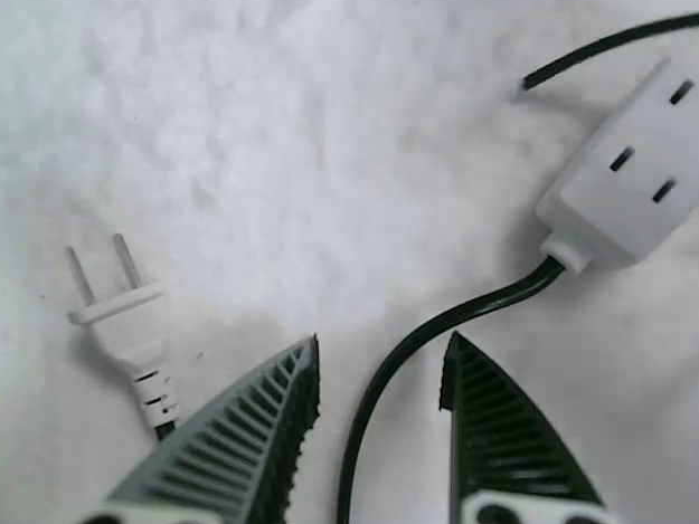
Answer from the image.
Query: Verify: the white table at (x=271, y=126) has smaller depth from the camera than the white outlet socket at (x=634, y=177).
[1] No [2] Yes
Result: 1
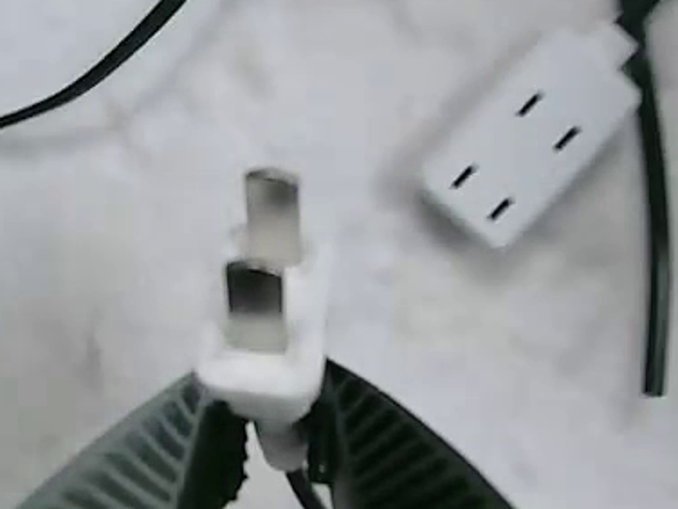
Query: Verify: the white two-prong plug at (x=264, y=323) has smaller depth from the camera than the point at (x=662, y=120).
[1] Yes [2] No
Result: 1
